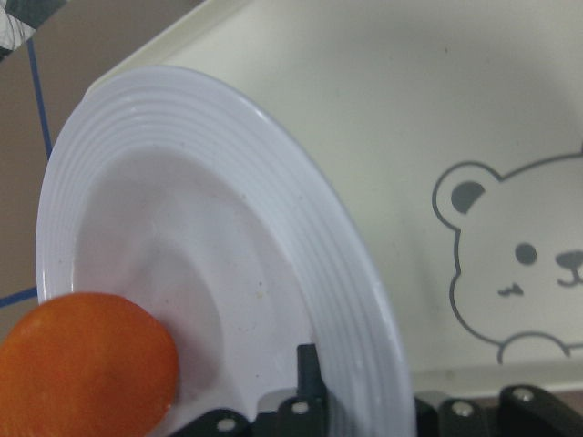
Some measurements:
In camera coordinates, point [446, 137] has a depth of 21.4 cm.
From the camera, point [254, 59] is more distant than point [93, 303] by 7.0 cm.
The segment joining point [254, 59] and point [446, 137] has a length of 13.3 cm.
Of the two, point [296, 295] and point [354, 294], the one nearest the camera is point [354, 294].
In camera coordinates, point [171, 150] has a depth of 15.9 cm.
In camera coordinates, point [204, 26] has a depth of 29.2 cm.
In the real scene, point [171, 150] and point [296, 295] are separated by 7.2 cm, point to point.
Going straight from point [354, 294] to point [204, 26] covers 24.6 cm.
